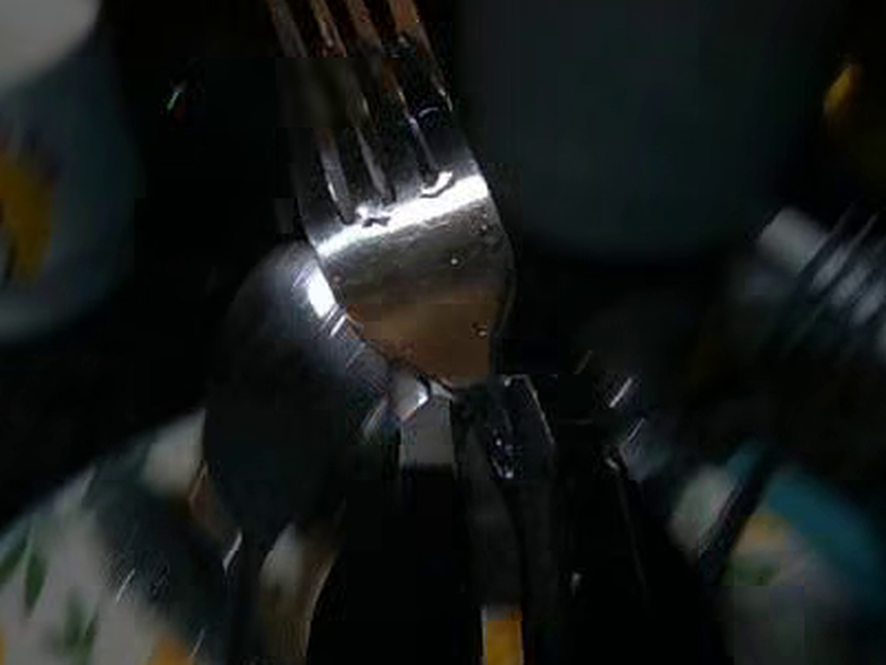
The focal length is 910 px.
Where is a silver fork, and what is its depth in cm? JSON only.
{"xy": [400, 216], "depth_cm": 12.3}
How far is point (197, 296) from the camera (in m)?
0.265
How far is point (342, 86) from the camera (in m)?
0.130
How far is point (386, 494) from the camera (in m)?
0.087
